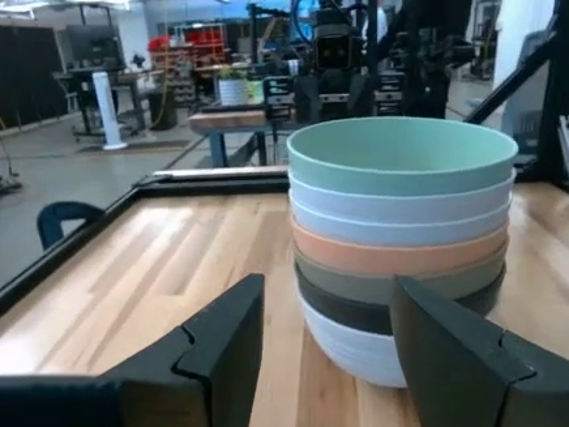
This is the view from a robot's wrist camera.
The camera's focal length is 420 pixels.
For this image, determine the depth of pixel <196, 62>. ~5.484 metres
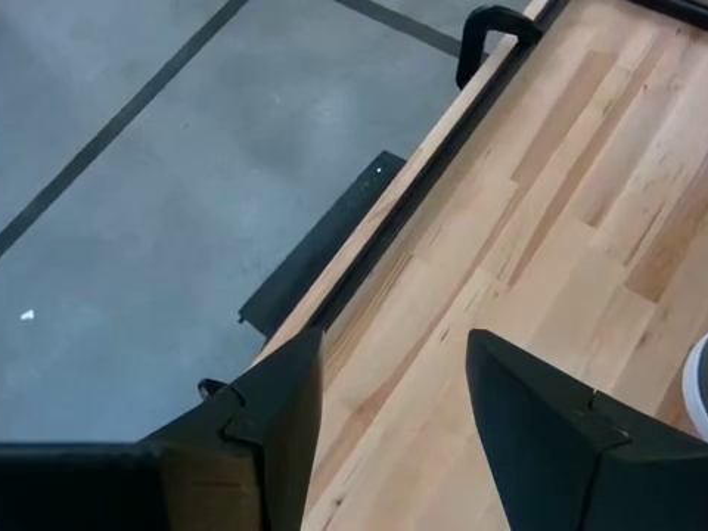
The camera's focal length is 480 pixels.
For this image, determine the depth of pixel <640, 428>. ~0.063 metres
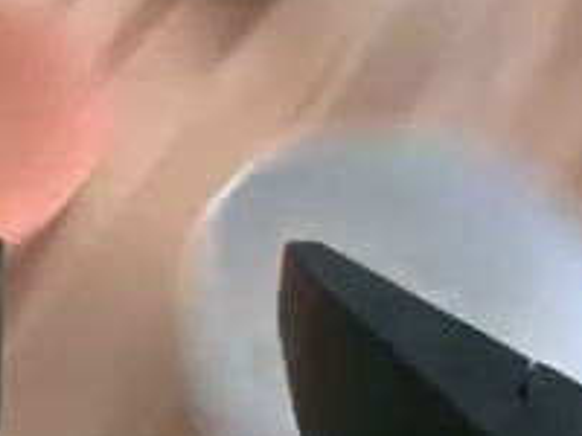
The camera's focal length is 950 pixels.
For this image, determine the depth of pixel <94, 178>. ~0.422 metres
